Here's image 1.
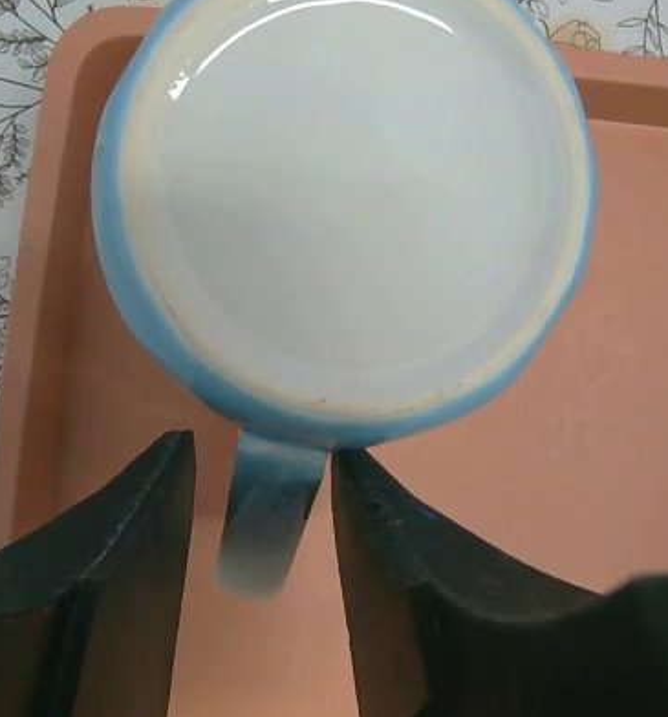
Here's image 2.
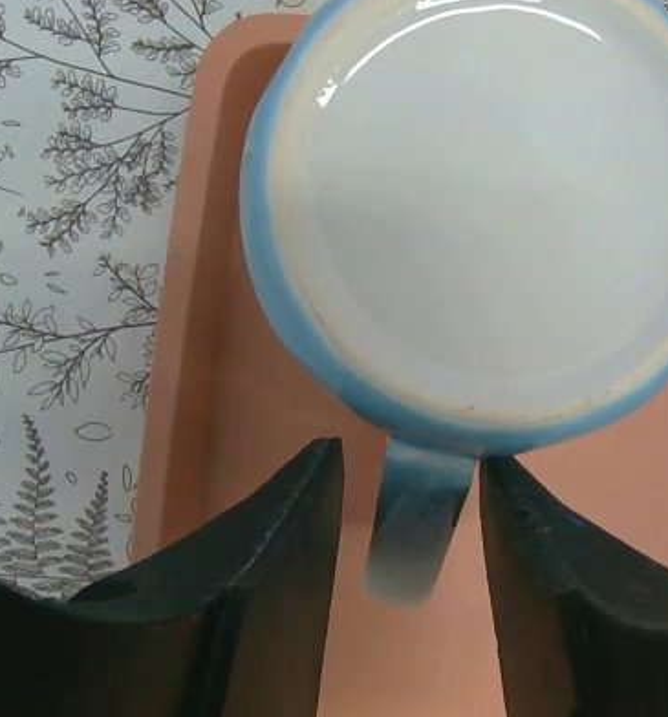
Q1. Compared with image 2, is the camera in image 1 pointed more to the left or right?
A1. right

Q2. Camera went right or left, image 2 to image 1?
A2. right

